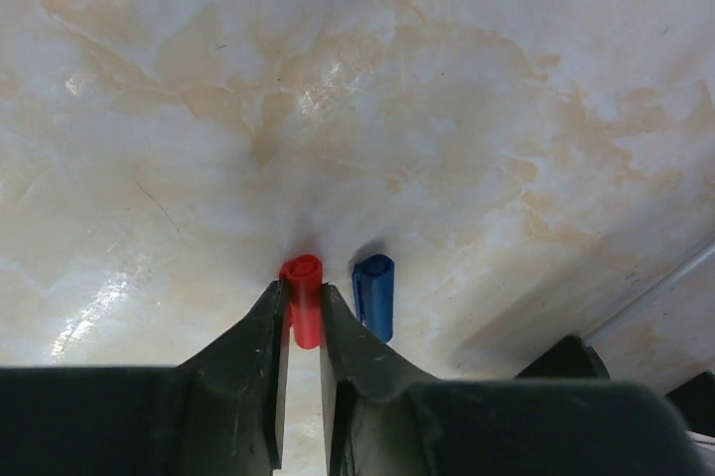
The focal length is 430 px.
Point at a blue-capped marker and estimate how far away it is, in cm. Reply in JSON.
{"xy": [373, 270], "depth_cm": 14.7}
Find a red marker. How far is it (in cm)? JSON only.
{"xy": [301, 272], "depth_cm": 14.0}
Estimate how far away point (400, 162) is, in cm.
13.0
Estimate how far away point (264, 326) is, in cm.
10.1
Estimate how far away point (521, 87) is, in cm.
12.1
